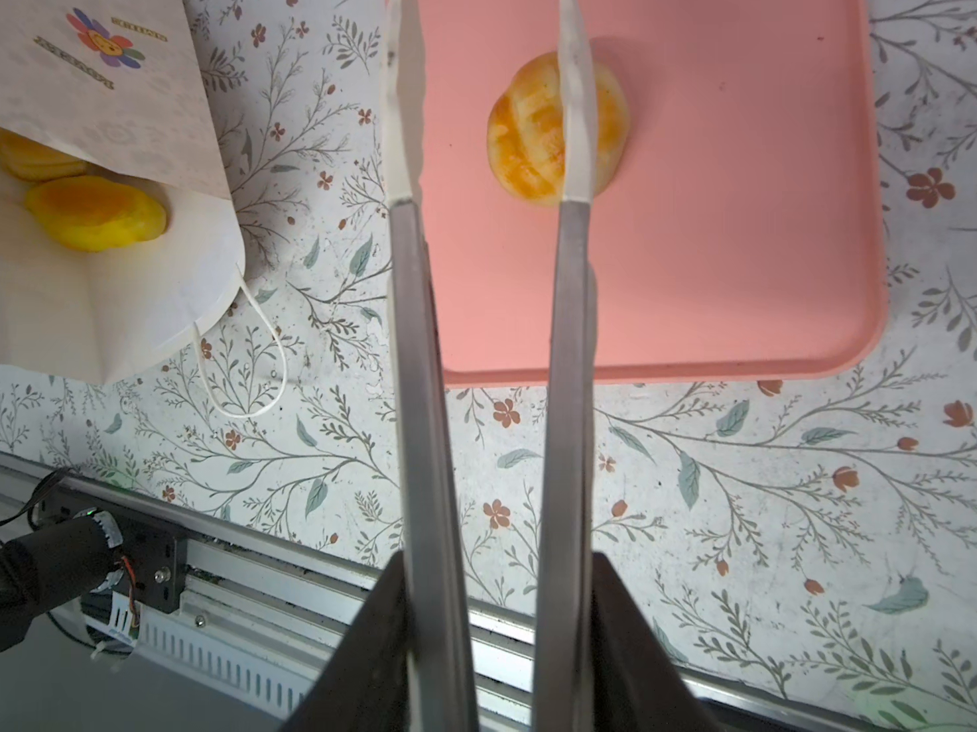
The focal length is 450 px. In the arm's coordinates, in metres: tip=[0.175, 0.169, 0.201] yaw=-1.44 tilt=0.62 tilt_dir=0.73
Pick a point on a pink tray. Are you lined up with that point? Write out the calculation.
Pink tray: at (765, 212)
Spot straight below the gripper: (497, 578)
Offset right in the image: about 0.081 m
Offset up in the image: about 0.111 m
Image right, in the arm's axes = (cos(yaw), sin(yaw)) = (cos(-1.44), sin(-1.44)) = (0.130, -0.991)
Image up, in the arm's axes = (-sin(yaw), cos(yaw)) = (0.991, 0.130)
Move = offset right * image right + offset up * image up = 0.081 * (0.130, -0.991) + 0.111 * (0.991, 0.130) = (0.121, -0.066) m
Goal = tip + move = (0.175, 0.169) + (0.121, -0.066) = (0.296, 0.103) m
Length of the move = sqrt(0.121^2 + (-0.066)^2) = 0.138 m
Lined up (within 0.02 m)? 0.138 >= 0.02, so no
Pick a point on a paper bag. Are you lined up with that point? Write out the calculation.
Paper bag: at (42, 40)
Spot straight below the gripper: (497, 578)
Offset right in the image: about -0.315 m
Offset up in the image: about 0.217 m
Image right, in the arm's axes = (cos(yaw), sin(yaw)) = (cos(-1.44), sin(-1.44)) = (0.130, -0.991)
Image up, in the arm's axes = (-sin(yaw), cos(yaw)) = (0.991, 0.130)
Move = offset right * image right + offset up * image up = -0.315 * (0.130, -0.991) + 0.217 * (0.991, 0.130) = (0.174, 0.340) m
Goal = tip + move = (0.175, 0.169) + (0.174, 0.340) = (0.349, 0.509) m
Length of the move = sqrt(0.174^2 + 0.340^2) = 0.382 m
Lined up (within 0.02 m)? 0.382 >= 0.02, so no
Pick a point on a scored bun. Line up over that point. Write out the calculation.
Scored bun: at (524, 136)
Spot straight below the gripper: (497, 578)
Offset right in the image: about -0.039 m, after correcting for the viewing angle (in raw pixels, the point is right of the landing spot)
Offset up in the image: about 0.150 m
Image right, in the arm's axes = (cos(yaw), sin(yaw)) = (cos(-1.44), sin(-1.44)) = (0.130, -0.991)
Image up, in the arm's axes = (-sin(yaw), cos(yaw)) = (0.991, 0.130)
Move = offset right * image right + offset up * image up = -0.039 * (0.130, -0.991) + 0.150 * (0.991, 0.130) = (0.144, 0.058) m
Goal = tip + move = (0.175, 0.169) + (0.144, 0.058) = (0.319, 0.227) m
Length of the move = sqrt(0.144^2 + 0.058^2) = 0.155 m
Already lined up (within 0.02 m)? 0.155 >= 0.02, so no
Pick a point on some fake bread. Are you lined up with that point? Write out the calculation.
Fake bread: at (97, 212)
Spot straight below the gripper: (497, 578)
Offset right in the image: about -0.390 m
Offset up in the image: about 0.144 m
Image right, in the arm's axes = (cos(yaw), sin(yaw)) = (cos(-1.44), sin(-1.44)) = (0.130, -0.991)
Image up, in the arm's axes = (-sin(yaw), cos(yaw)) = (0.991, 0.130)
Move = offset right * image right + offset up * image up = -0.390 * (0.130, -0.991) + 0.144 * (0.991, 0.130) = (0.092, 0.405) m
Goal = tip + move = (0.175, 0.169) + (0.092, 0.405) = (0.267, 0.574) m
Length of the move = sqrt(0.092^2 + 0.405^2) = 0.415 m
Lined up (within 0.02 m)? 0.415 >= 0.02, so no
